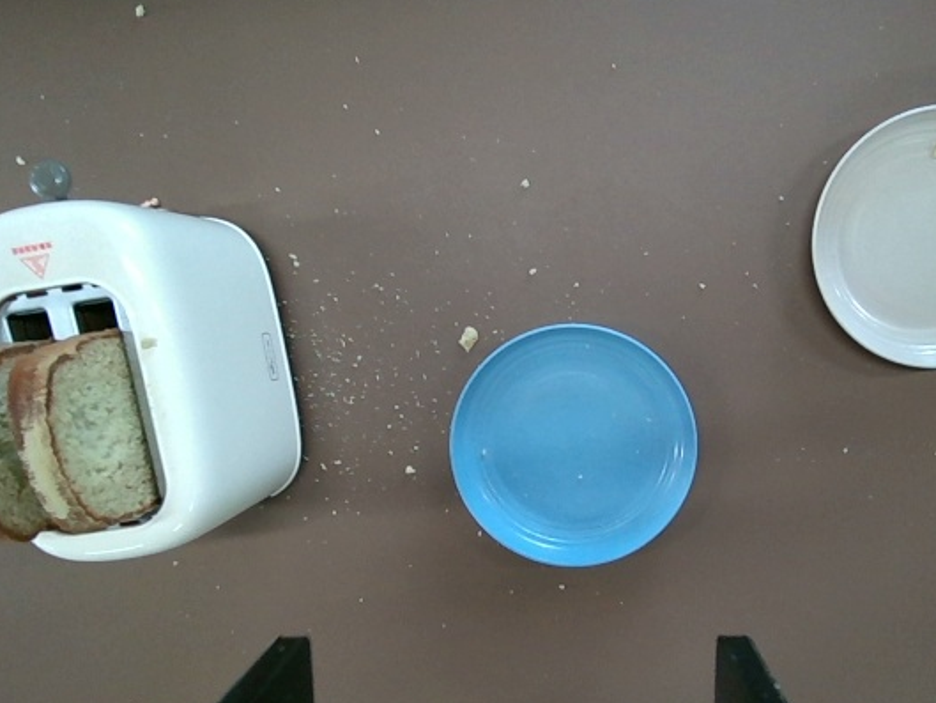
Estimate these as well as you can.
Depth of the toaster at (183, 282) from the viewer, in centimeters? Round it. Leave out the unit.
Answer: 43
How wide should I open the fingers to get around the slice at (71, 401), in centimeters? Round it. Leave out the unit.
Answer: 7
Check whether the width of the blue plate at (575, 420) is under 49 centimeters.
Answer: yes
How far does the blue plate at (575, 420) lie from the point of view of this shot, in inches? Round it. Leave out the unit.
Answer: 22
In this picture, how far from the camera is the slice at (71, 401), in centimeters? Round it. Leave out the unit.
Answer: 36
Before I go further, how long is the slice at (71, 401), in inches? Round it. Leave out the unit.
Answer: 4
